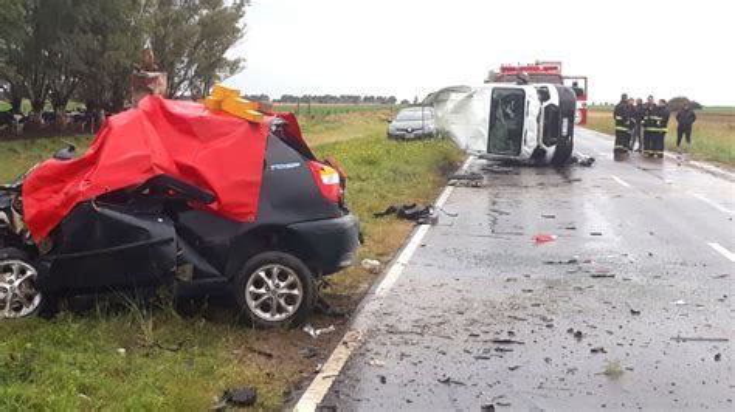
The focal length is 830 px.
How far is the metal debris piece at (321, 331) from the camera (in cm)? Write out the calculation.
Opposite edges: (301, 329), (335, 330)
Actual size ≈ 25.8 cm
Size in pixels = sqrt((335 - 301)^2 + (330 - 329)^2) = 34 px
Depth = focal length * actual size / size in pixels = 830 * 25.8 / 34 = 629.8 cm
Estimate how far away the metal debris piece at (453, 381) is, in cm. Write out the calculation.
Opposite edges: (437, 381), (464, 382)
Actual size ≈ 17.2 cm
Size in pixels = sqrt((464 - 437)^2 + (382 - 381)^2) = 27 px
Depth = focal length * actual size / size in pixels = 830 * 17.2 / 27 = 528.7 cm
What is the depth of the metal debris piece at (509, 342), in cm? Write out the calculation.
Opposite edges: (490, 341), (524, 341)
Actual size ≈ 24.9 cm
Size in pixels = 524 - 490 = 34 px
Depth = focal length * actual size / size in pixels = 830 * 24.9 / 34 = 607.9 cm
